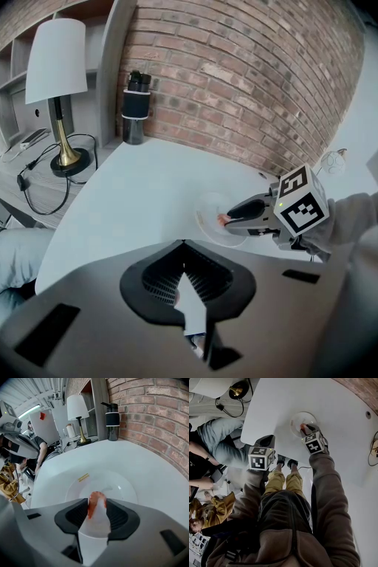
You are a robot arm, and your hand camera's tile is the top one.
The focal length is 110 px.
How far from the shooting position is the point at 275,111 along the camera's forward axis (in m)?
0.390

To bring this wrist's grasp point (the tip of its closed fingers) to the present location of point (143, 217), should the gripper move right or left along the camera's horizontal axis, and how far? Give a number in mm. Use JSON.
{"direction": "left", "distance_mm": 91}

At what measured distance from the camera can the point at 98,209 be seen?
180 mm

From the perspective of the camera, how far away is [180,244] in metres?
0.101

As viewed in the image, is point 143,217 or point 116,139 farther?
point 116,139

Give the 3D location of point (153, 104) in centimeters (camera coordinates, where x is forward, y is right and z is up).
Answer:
(37.3, -14.2, 34.4)

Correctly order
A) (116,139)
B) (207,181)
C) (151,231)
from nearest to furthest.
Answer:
(151,231) < (207,181) < (116,139)

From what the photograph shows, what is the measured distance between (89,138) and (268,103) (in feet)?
2.644

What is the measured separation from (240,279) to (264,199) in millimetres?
222

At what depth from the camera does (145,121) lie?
42.0cm

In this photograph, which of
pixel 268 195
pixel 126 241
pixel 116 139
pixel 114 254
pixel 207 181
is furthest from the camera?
pixel 116 139

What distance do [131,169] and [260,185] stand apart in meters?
0.548

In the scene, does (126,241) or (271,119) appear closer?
(126,241)

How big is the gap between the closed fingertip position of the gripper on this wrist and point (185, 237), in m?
0.104

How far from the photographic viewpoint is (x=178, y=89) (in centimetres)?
34.0

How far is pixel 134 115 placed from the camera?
0.299m

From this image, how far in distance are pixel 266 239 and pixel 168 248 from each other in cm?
30.2

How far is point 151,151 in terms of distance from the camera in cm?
38.6

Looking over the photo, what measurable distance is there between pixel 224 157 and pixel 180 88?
38.4 cm

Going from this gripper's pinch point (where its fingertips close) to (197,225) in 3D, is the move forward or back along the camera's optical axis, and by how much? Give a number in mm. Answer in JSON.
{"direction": "forward", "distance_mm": 121}

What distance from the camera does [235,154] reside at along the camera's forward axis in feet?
1.836

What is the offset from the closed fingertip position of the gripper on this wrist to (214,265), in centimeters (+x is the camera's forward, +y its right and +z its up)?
(-4.9, 1.5, 0.3)

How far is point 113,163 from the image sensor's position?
0.920 ft

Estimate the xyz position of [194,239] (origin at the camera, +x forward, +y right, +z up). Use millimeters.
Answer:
(209, 11, -98)

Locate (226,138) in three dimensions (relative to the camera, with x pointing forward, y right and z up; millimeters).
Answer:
(498, 181, 239)

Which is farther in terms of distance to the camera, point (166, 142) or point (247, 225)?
point (166, 142)

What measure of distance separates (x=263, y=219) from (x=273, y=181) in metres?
0.577
